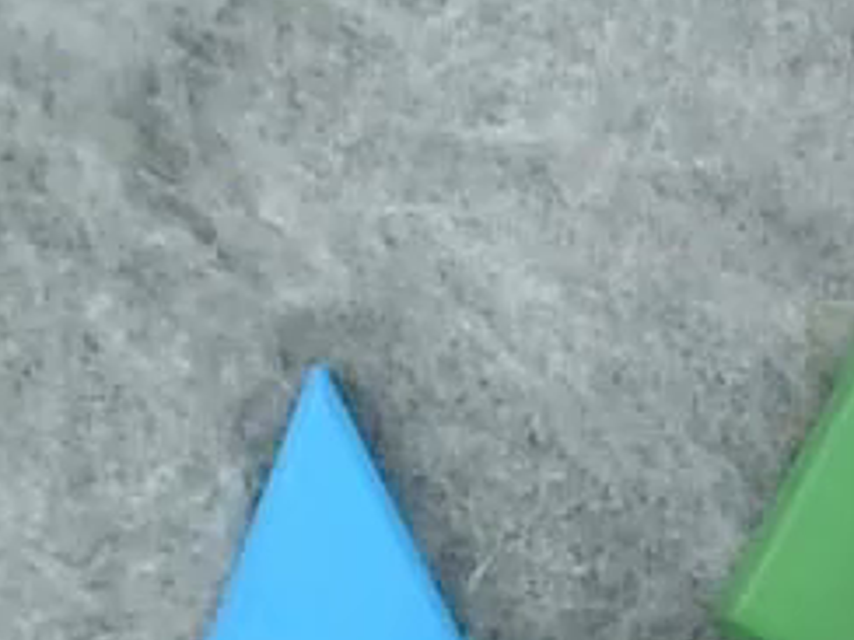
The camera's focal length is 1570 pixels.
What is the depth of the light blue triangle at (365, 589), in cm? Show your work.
Physical span ≈ 2.0 cm
Opposite edges: (238, 543), (455, 622)
Apparent span = √((455 − 238)² + (622 − 543)²) = 231 px
Depth = focal length × physical span / apparent span = 1570 × 2.0 / 231 = 13.6 cm
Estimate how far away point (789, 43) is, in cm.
16.9
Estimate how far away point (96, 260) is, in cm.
14.7
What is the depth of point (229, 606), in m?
0.14
